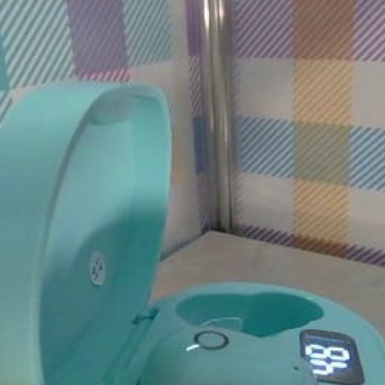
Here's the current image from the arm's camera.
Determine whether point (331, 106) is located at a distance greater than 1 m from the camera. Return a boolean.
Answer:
false
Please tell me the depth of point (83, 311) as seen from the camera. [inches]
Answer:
The camera is 3.2 in from point (83, 311).
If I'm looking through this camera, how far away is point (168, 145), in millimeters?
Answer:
Its depth is about 99 mm.
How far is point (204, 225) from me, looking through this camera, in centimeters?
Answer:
Somewhere near 90.3 cm.
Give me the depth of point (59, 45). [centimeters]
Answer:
I'd say 62.3 cm.
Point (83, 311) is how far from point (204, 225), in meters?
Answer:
It comes to 0.823 m.
